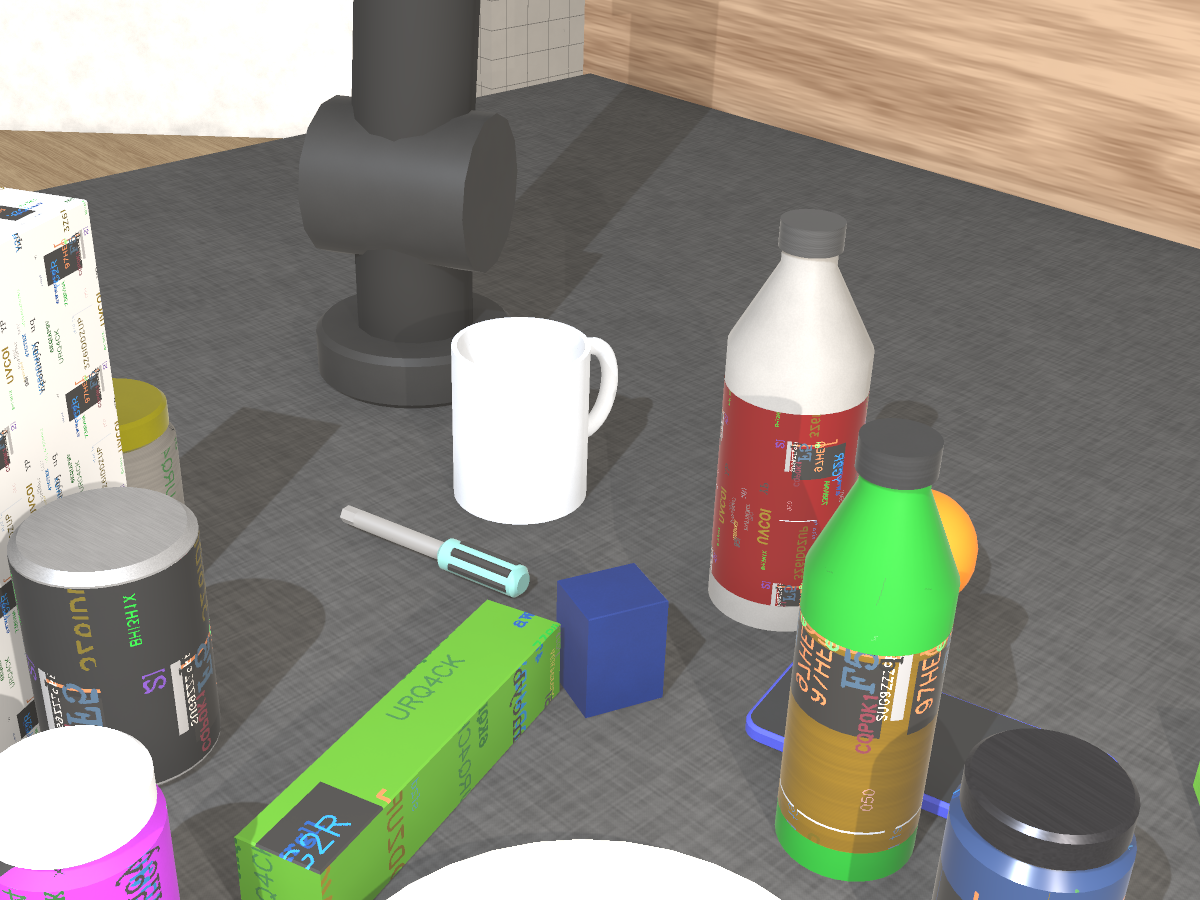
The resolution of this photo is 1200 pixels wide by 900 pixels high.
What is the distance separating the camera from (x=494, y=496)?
81.1 cm

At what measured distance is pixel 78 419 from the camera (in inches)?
24.93

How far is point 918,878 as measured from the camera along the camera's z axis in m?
0.59

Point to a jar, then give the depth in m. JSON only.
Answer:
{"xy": [1039, 822], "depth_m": 0.462}

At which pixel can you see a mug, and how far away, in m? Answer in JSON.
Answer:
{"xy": [525, 417], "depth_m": 0.785}

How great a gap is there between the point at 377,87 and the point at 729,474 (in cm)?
34.3

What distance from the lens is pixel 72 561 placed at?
0.57 m

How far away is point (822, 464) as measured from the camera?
2.267 ft

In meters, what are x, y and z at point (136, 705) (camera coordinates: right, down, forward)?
(-0.187, 0.103, 0.594)

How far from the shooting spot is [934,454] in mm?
513

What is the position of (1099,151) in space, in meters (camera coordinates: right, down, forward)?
(0.435, -0.260, 1.282)

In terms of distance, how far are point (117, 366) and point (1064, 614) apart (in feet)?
2.03

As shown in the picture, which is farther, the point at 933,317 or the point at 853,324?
the point at 933,317

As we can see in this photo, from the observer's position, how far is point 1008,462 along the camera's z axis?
0.90 m

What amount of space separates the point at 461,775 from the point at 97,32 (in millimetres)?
3317

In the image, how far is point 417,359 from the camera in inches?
36.27

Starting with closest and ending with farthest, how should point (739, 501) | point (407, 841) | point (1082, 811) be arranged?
point (1082, 811) < point (407, 841) < point (739, 501)

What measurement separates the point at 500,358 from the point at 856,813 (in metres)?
0.37

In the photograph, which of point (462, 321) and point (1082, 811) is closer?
point (1082, 811)
